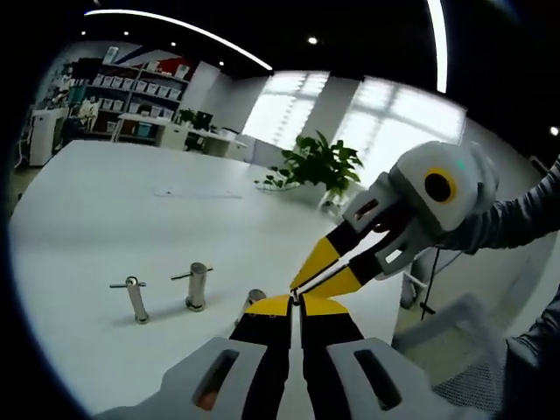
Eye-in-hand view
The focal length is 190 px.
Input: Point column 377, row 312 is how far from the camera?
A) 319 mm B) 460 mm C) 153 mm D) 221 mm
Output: A
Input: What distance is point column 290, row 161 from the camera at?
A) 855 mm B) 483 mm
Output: A
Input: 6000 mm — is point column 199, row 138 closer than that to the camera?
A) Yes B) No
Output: A
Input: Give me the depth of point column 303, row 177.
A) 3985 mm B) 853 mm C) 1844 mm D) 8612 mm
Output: B
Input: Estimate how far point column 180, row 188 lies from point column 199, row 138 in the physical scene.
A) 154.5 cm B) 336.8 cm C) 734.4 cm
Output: B
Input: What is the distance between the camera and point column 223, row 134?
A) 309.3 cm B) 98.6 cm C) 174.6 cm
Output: A
